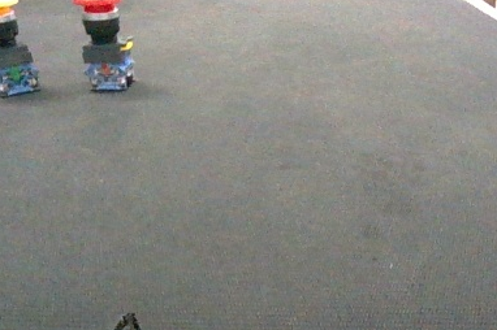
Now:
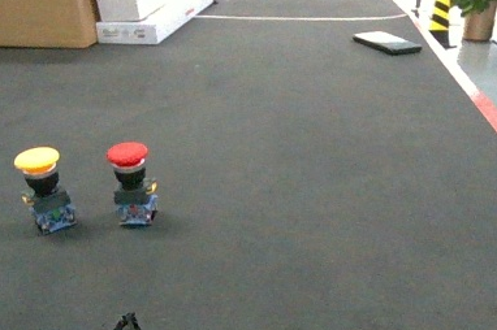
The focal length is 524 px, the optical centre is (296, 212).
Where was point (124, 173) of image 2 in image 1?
[94, 21]
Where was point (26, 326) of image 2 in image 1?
out of view
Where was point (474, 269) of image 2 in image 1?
out of view
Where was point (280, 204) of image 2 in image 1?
[275, 78]
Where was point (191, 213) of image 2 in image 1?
[174, 83]
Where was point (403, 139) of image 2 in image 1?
[412, 38]
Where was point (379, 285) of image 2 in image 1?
[391, 134]
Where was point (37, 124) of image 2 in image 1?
hidden
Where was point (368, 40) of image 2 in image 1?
out of view
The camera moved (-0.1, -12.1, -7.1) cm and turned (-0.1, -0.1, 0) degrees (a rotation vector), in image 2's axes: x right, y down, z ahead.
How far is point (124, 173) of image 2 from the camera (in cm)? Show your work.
In image 1: (94, 21)
Lens distortion: small
With the camera's turn undone = (94, 21) rotated by (0.1, 0.1, 0) degrees = (95, 20)
Parallax in y = 20 − 173 = -153 px
Pixels from centre = 20 − 212 = -192 px
Depth = (focal length × move down − pixels from centre × move ahead) ÷ parallax = (524 × (-12.1) − (-192) × (-7.1)) ÷ (-153) = (-6340.4 − 1363.2) ÷ (-153) = -7703.6 ÷ (-153) = 50.4 cm
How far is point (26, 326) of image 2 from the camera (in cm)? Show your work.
In image 1: out of view, so can't triangulate
Depth by eye ≈ 40.4 cm
